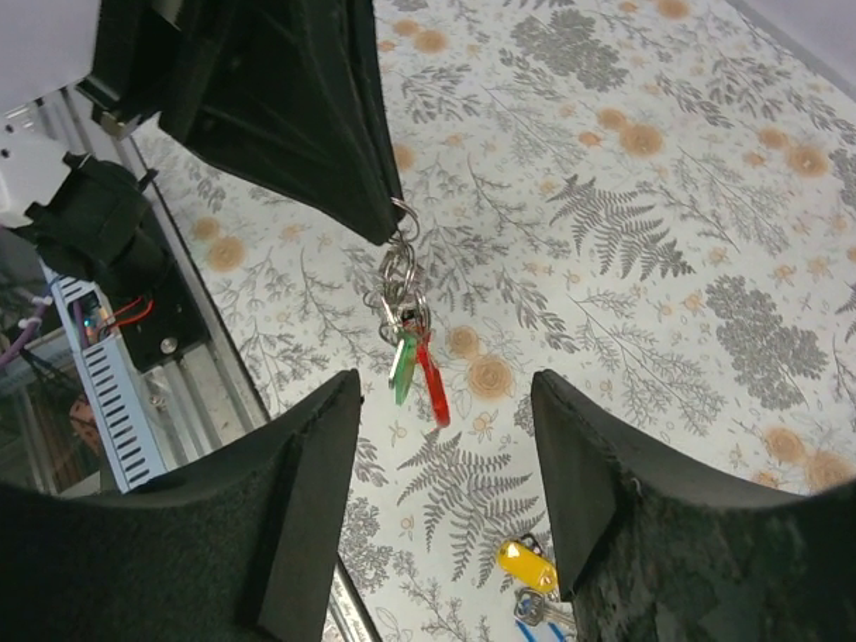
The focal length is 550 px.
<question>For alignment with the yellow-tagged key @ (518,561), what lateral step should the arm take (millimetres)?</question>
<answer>right: 53 millimetres</answer>
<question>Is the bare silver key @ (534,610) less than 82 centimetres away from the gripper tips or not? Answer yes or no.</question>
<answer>yes</answer>
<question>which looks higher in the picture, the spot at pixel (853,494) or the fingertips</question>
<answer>the fingertips</answer>
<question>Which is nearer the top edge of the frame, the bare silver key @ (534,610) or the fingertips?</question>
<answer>the fingertips</answer>
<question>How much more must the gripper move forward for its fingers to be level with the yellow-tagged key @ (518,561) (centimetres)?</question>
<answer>4.1 centimetres</answer>
